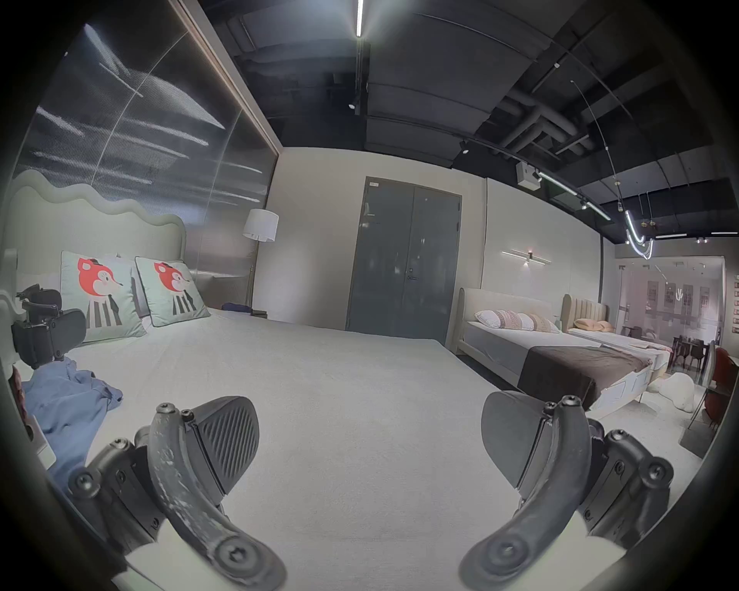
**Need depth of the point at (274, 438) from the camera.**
The z-distance from the camera to the point at (274, 438) is 0.33 meters.

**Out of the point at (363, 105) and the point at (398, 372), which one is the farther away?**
Depth comparison of the point at (363, 105) and the point at (398, 372): the farther is the point at (363, 105).

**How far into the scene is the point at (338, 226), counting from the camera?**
Looking through the camera, the point at (338, 226) is about 2.83 meters away.

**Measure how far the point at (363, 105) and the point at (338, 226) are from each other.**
A string stretched from the point at (363, 105) to the point at (338, 226) would measure 1.59 meters.

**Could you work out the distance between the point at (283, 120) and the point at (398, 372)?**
The segment joining the point at (283, 120) and the point at (398, 372) has a length of 3.99 meters.

